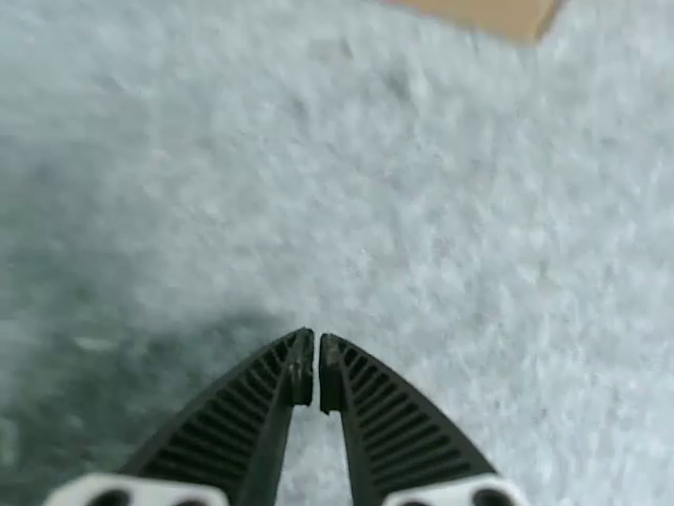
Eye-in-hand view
Checking: how far is pixel column 615, row 222 from my camera right now, in centimetres?
Answer: 16.6cm
In this picture, how far from the camera is pixel column 40, row 168, in centimetres?
Answer: 16.3cm
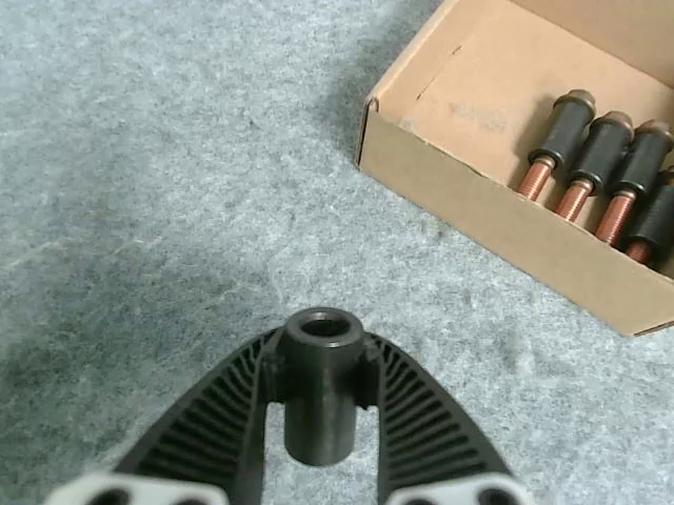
Checking: how far is pixel column 5, row 279 from my camera right now, in centimetres?
Answer: 20.0cm
In this picture, how far from the camera is pixel column 593, row 325, in centimetres?
Answer: 21.3cm
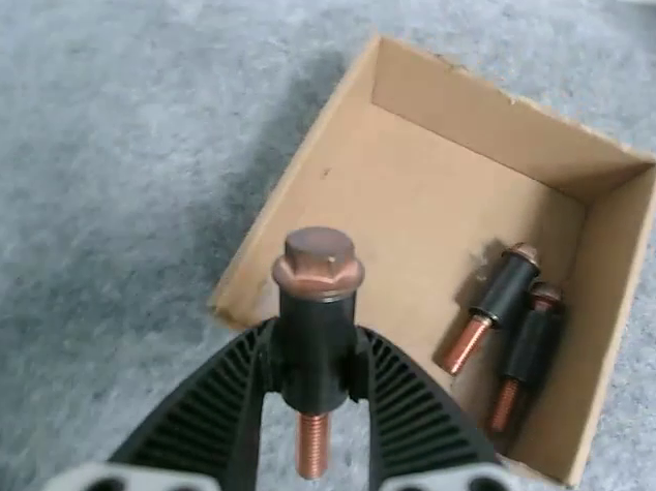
Checking: how far is pixel column 257, row 183 from my camera right now, in centimetres?
Answer: 25.4cm
In this picture, how far from the camera is pixel column 511, row 360, in centimetres?
Answer: 21.2cm
